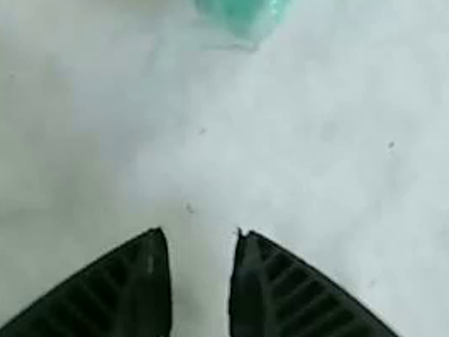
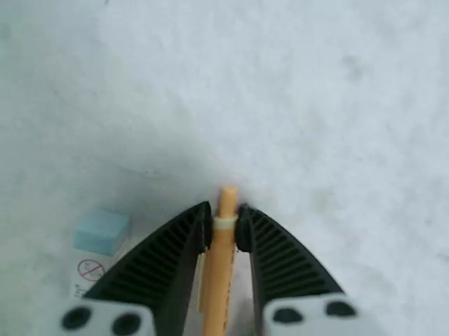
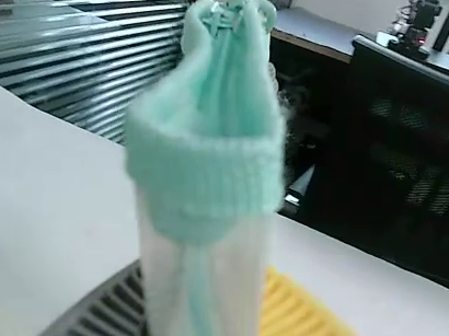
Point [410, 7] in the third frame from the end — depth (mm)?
176 mm
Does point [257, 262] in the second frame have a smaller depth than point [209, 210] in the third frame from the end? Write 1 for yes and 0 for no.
1
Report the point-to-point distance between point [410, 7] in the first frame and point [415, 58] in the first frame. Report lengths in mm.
12 mm
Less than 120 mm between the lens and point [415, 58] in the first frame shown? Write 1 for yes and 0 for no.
0
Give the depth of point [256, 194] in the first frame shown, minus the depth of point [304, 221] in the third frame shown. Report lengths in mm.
-554 mm
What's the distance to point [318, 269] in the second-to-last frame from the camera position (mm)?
94 mm
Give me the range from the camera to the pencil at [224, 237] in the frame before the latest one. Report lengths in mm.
128 mm
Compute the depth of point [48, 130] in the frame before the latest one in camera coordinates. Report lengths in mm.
129 mm
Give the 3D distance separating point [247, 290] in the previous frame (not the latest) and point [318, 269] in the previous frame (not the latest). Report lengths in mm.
70 mm
